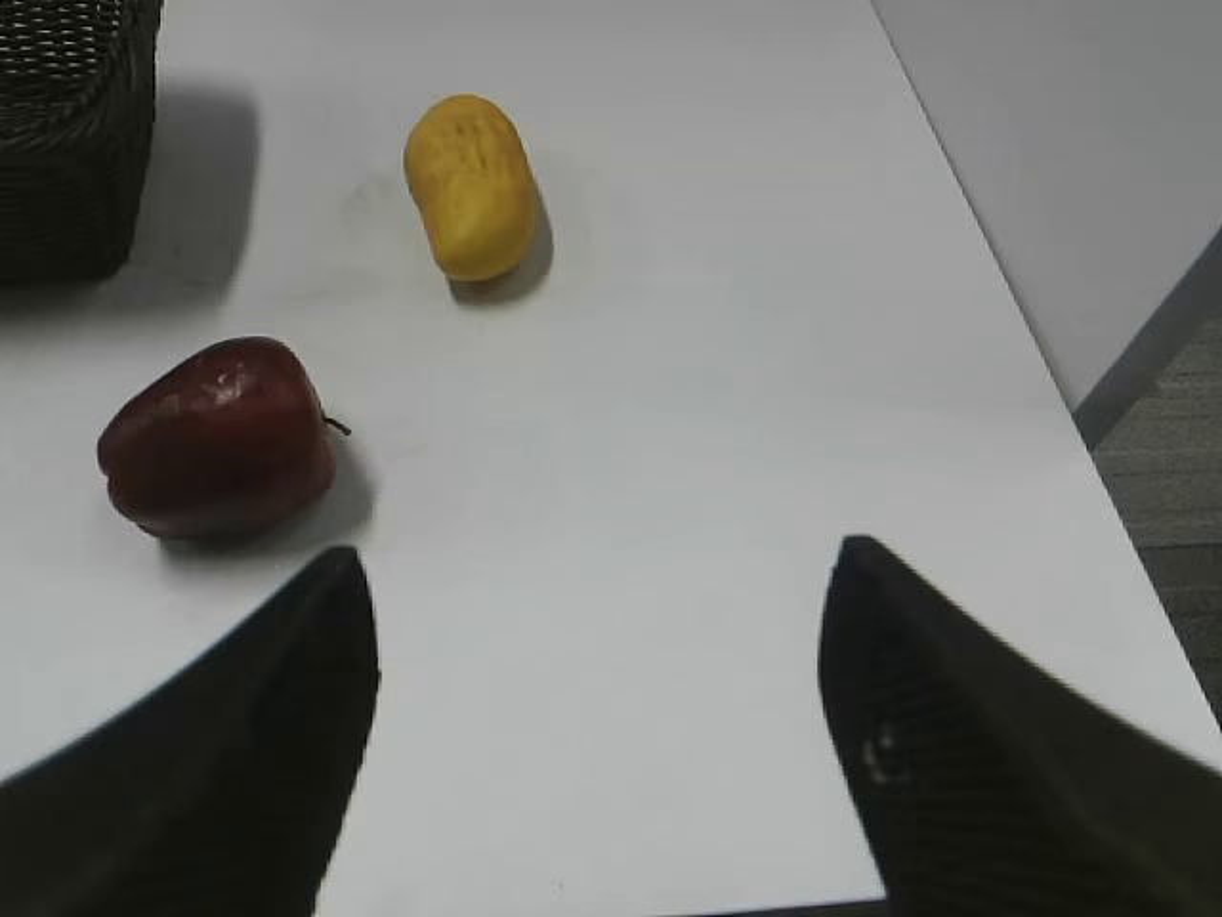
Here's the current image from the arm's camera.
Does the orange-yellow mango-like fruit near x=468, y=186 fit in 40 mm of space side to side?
No.
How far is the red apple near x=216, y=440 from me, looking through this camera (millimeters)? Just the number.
352
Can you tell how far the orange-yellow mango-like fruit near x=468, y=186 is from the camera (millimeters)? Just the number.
468
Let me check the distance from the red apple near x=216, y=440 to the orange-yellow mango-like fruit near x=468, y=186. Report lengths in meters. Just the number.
0.186
